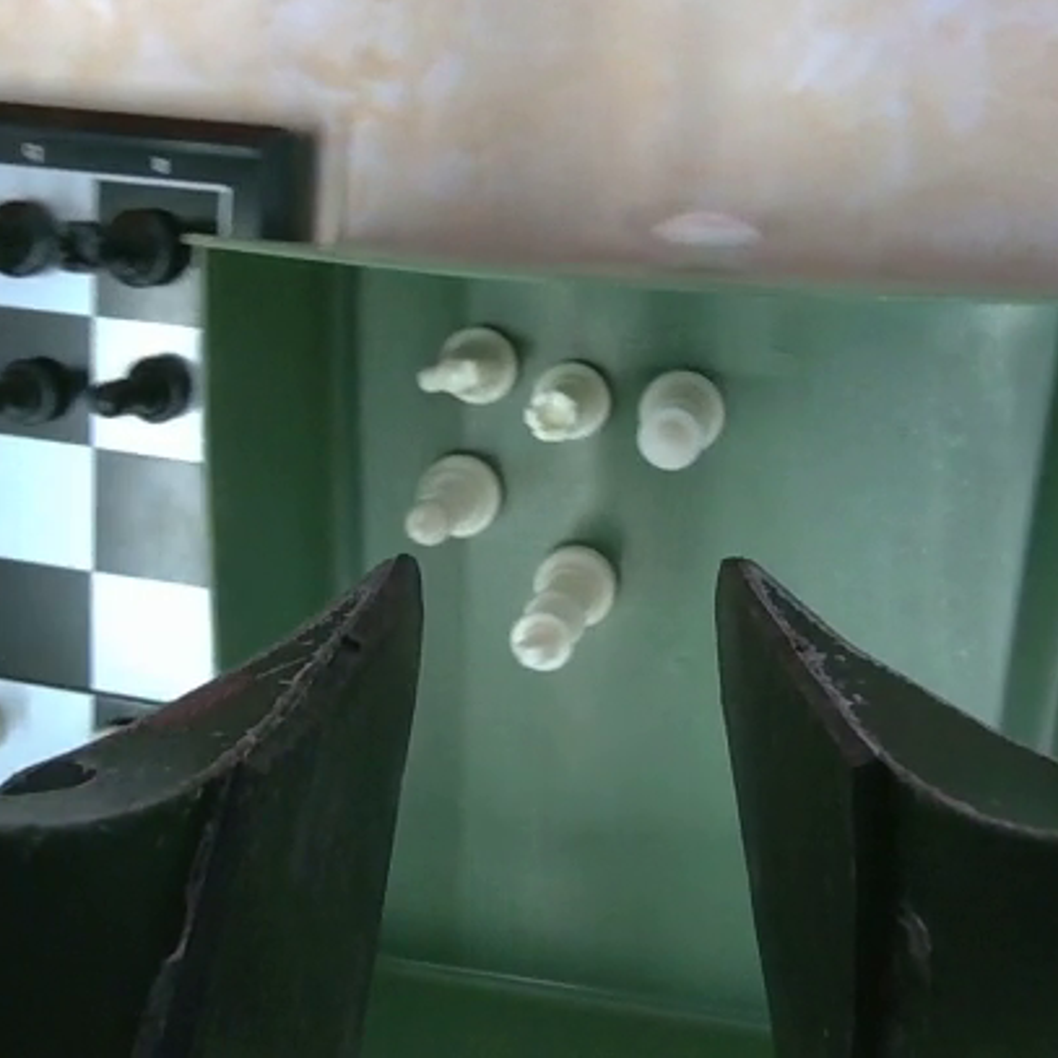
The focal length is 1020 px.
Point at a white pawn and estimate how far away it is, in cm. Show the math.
Position in the image: (575, 583)
Edge pixels: (533, 595), (593, 625)
Span in the image = sqrt((593 - 533)**2 + (625 - 595)**2) = 67 px
Actual span ~ 1.5 cm
Depth = focal length * actual span / span in the image = 1020 * 1.5 / 67 = 22.8 cm
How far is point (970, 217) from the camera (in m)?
0.220
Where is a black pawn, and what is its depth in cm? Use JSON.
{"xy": [32, 393], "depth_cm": 23.8}
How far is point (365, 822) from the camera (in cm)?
10.7
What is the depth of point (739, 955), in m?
0.258
